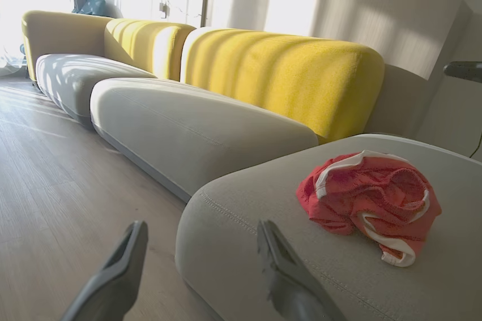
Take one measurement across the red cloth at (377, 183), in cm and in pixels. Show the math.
True size ≈ 13.0 cm
Endpoints: (355, 226), (393, 155)
Size in the image = √((393 - 355)² + (226 - 155)²) = 81 px
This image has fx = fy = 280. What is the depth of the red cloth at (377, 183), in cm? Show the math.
Depth = focal length × true size / size in the image = 280 × 13.0 / 81 = 44.9 cm
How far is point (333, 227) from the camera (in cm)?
47.1
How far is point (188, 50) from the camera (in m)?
1.722
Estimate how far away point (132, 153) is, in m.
1.317
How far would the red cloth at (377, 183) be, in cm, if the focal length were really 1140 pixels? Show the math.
Depth = focal length × true size / size in the image = 1140 × 13.0 / 81 = 183.0 cm
